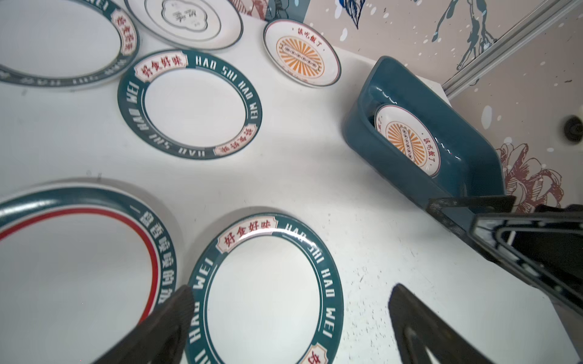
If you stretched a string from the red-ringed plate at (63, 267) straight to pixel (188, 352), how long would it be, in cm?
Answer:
Close to 13.5 centimetres.
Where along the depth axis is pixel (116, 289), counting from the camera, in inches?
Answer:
Pixel (116, 289) sits about 7.6 inches away.
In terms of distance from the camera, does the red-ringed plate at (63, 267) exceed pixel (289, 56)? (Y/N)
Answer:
N
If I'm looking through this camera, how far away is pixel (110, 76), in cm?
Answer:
Pixel (110, 76) sits about 25.6 centimetres away.
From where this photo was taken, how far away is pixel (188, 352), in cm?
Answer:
Somewhere near 18.2 centimetres.
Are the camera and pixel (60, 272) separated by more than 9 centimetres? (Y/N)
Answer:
Y
